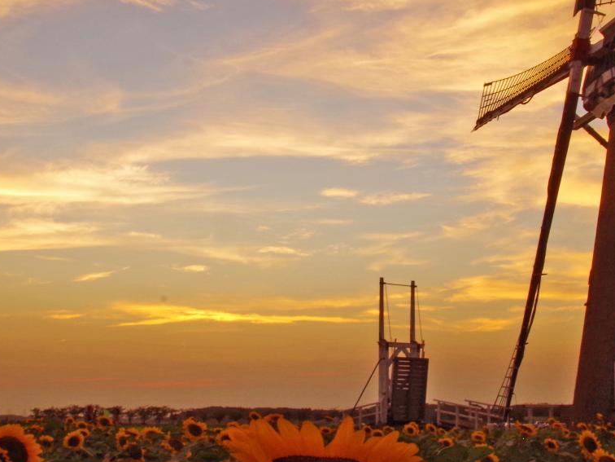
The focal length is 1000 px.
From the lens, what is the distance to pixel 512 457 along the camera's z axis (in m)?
8.57

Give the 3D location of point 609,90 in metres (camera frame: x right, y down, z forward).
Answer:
(7.32, -3.40, 23.84)

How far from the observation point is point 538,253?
2559 centimetres

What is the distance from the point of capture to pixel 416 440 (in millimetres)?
9643

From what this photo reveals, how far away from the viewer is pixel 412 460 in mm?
1569

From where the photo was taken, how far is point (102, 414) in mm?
11518

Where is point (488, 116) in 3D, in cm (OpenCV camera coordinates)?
(542, -342, 2952)

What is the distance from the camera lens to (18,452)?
4.08 meters

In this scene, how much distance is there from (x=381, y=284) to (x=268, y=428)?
92.3 feet

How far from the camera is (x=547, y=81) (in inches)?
1068

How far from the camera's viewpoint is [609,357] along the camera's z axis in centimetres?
2289

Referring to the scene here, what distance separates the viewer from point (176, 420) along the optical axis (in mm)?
20188

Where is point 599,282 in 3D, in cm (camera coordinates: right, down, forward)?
(704, 123, 2388)
